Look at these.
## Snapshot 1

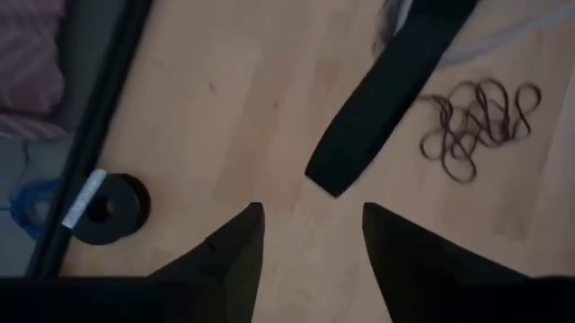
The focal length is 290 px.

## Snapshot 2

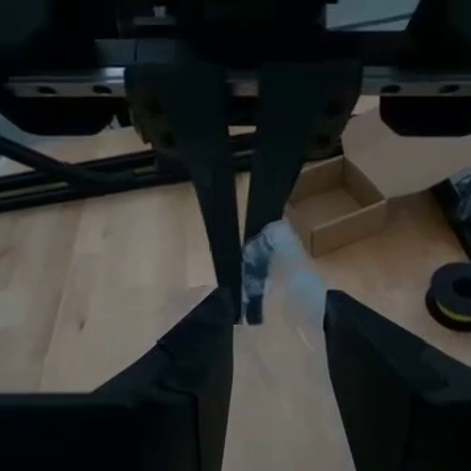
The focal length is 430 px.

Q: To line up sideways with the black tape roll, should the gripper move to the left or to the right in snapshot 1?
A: left
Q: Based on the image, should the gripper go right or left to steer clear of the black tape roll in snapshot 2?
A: left
